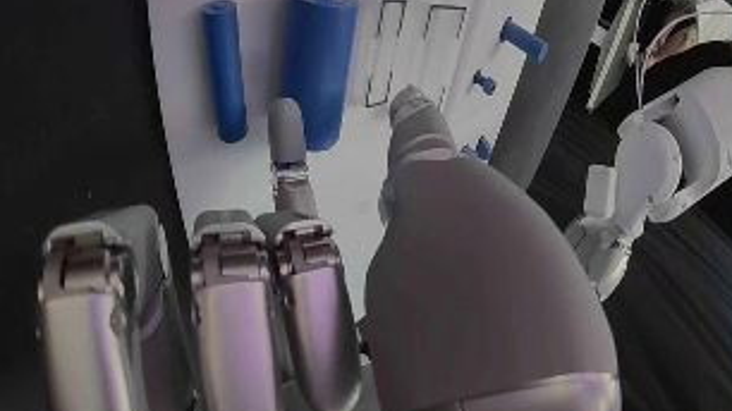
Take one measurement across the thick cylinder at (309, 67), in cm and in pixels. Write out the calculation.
True size ≈ 3.0 cm
Opposite edges: (283, 65), (349, 71)
Size in pixels = √((349 − 283)² + (71 − 65)²) = 66 px
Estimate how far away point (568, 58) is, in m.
0.536
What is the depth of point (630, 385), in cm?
84.9
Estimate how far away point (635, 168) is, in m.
0.282
